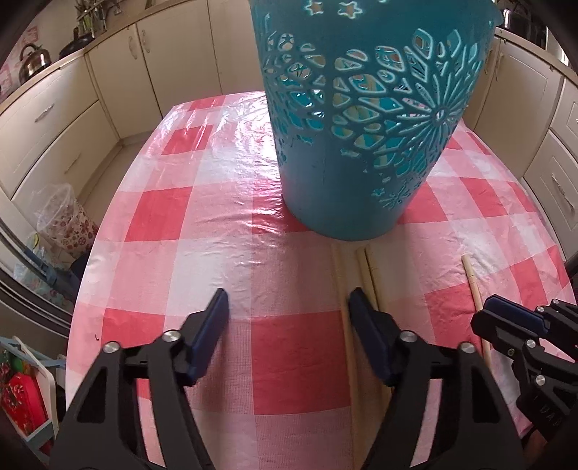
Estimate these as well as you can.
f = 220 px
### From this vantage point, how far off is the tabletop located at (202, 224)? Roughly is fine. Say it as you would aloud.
sixteen centimetres

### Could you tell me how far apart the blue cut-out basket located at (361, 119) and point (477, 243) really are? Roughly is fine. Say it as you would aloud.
sixteen centimetres

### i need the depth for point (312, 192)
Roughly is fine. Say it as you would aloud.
twelve centimetres

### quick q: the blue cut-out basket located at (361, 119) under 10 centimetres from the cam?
yes

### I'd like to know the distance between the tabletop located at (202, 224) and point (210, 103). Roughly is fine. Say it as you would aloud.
twenty-four centimetres

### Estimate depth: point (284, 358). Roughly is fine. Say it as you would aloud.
eleven centimetres

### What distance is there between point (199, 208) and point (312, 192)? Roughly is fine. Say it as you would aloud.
nine centimetres

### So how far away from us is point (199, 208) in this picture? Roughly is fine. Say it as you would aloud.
seventeen centimetres

